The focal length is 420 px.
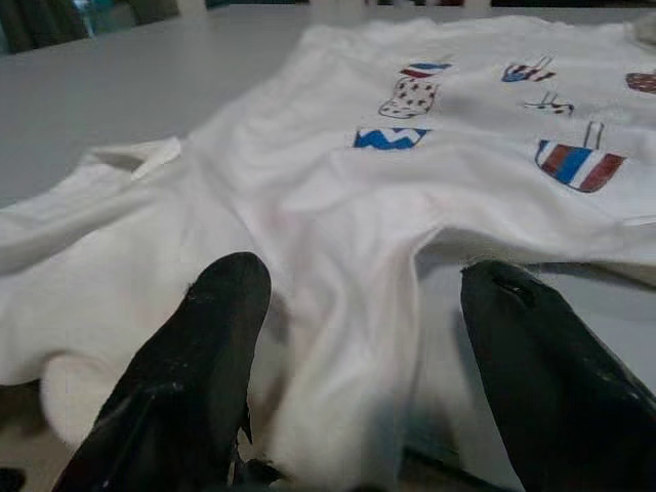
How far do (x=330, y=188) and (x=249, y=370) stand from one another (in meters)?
0.098

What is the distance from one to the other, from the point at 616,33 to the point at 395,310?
0.476 meters

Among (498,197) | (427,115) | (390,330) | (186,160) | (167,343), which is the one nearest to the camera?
(167,343)

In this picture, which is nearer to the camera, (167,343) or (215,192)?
(167,343)

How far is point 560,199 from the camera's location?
0.157 metres

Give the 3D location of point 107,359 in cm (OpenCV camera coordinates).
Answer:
(-5.7, 2.9, 10.6)

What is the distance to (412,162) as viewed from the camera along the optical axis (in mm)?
184

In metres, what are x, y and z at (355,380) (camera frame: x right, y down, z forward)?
(0.006, 0.031, 0.097)

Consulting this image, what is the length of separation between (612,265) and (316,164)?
0.389 ft

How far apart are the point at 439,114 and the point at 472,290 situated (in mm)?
188

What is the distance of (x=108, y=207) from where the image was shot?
157 millimetres

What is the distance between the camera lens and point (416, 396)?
0.098 meters

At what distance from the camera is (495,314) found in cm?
8.6

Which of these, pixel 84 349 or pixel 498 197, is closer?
pixel 84 349

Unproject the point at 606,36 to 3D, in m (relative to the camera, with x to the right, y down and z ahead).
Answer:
(0.284, -0.216, 0.417)

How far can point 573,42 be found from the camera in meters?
0.405

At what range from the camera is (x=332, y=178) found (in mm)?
171

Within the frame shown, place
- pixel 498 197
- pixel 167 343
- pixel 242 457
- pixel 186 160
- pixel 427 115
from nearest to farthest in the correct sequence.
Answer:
pixel 167 343 → pixel 242 457 → pixel 498 197 → pixel 186 160 → pixel 427 115

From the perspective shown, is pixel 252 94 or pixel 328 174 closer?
pixel 328 174

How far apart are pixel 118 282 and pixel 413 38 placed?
432mm

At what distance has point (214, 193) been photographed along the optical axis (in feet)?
0.562

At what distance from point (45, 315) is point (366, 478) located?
0.097m

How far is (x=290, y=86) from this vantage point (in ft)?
1.037
